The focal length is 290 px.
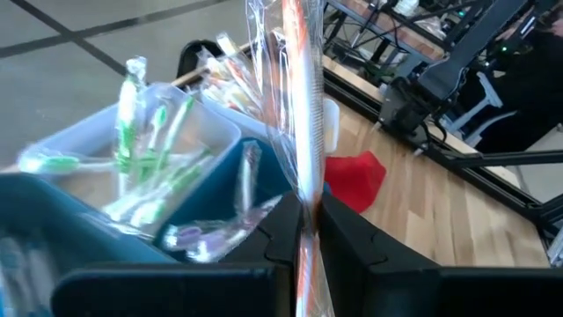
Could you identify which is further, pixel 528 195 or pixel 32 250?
pixel 528 195

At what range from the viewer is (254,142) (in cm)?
34.9

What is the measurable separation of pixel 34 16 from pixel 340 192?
2.239 m

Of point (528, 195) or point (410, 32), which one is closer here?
point (528, 195)

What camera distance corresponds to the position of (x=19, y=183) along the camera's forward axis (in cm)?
21.0

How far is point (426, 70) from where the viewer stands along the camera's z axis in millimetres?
556

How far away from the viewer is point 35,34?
1.612 m

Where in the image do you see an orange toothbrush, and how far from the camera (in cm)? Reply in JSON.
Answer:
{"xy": [303, 132], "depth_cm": 9.1}

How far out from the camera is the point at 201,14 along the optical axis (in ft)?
8.455

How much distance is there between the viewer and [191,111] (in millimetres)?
362

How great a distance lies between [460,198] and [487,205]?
0.081 m

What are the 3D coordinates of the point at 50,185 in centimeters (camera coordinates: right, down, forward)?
(-17.6, 1.8, 21.3)

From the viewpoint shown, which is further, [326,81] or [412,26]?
[412,26]

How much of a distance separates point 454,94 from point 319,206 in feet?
1.860

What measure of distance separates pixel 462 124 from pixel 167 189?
6.869 feet

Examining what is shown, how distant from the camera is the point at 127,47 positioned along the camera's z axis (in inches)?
73.35

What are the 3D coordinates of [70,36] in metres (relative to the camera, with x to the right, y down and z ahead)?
(-1.298, -0.760, 1.720)

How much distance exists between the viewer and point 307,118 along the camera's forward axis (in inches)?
3.55
